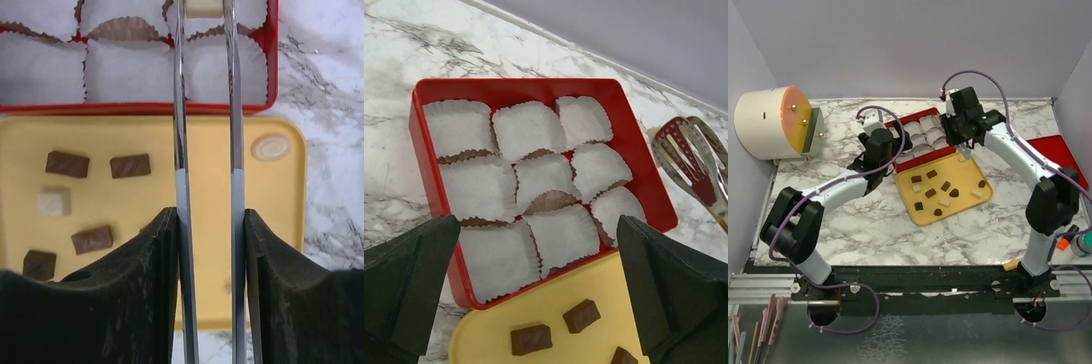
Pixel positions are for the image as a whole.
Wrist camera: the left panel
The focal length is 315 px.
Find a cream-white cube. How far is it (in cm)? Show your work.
Position in the image: (54, 201)
Endpoints: (53, 189), (53, 216)
Span in pixels = 216 − 189 = 27 px
Physical span ≈ 2.6 cm
Distance from the camera = focal length × physical span ÷ span in pixels = 315 × 2.6 ÷ 27 = 30.3 cm
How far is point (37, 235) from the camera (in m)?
0.312
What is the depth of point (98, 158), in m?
0.306
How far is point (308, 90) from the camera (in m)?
0.314
